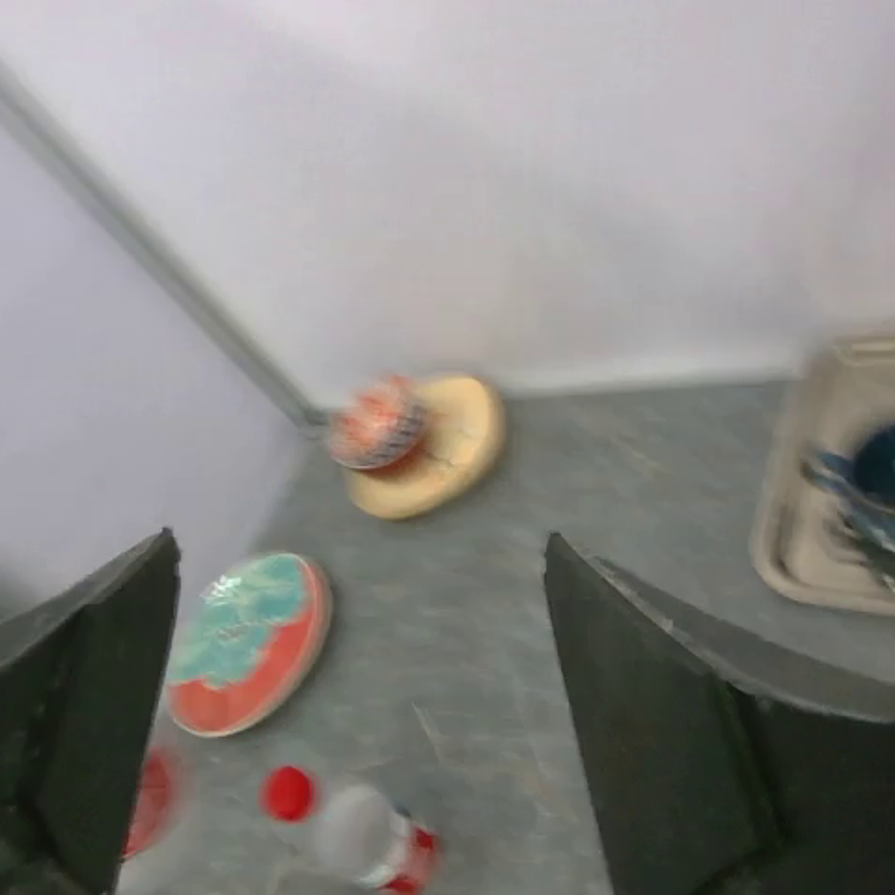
What is the distance between the camera and the silver metal tray? (in centimetres)
About 58.2 cm.
The patterned bowl width? (in centimetres)
About 11.8 cm.
Distance of the silver metal tray at (869,381) relative to the patterned bowl at (381,427)? (in centimetres)
About 43.9 cm.
Measure the dark blue ceramic cup at (894,465) to the teal-and-red plate at (248,647), straight line. (in centimetres)
About 61.9 cm.
Checking: how far is the dark blue ceramic cup from my camera right now? (in centimetres)
About 51.4 cm.
